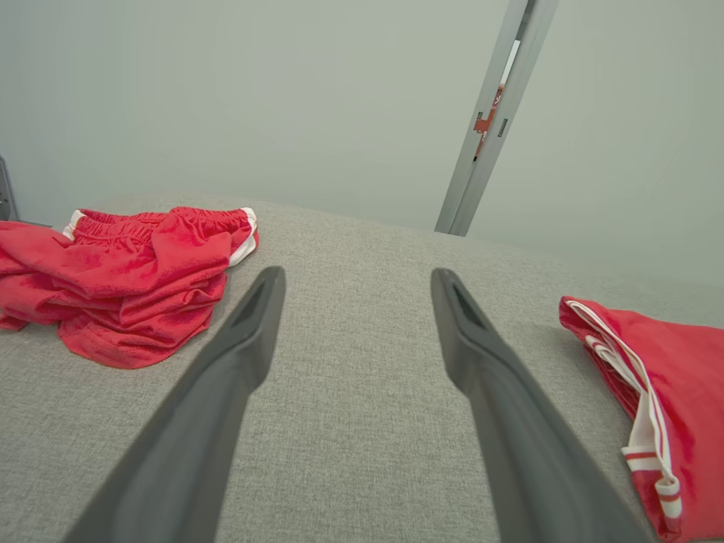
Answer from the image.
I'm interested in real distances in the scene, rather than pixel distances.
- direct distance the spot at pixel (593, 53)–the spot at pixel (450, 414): 73 cm.
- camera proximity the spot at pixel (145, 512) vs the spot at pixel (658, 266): The spot at pixel (145, 512).
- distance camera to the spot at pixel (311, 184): 78 cm.
